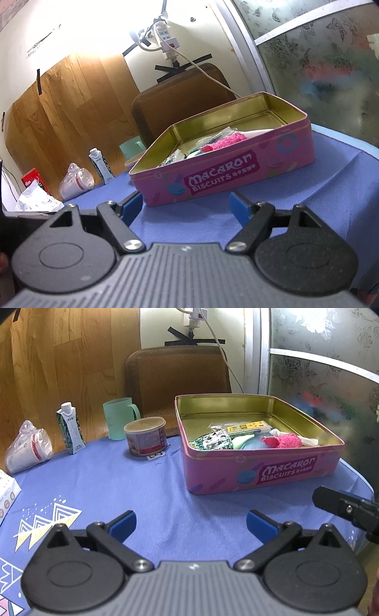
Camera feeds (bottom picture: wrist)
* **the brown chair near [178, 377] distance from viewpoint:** 48.3 cm.
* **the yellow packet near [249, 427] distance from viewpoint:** 32.0 cm.
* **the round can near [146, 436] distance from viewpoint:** 30.6 cm.
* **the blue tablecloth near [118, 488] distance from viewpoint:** 25.2 cm.
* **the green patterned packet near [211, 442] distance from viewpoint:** 27.2 cm.
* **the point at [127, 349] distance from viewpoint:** 39.3 cm.
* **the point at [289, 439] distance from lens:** 24.8 cm.
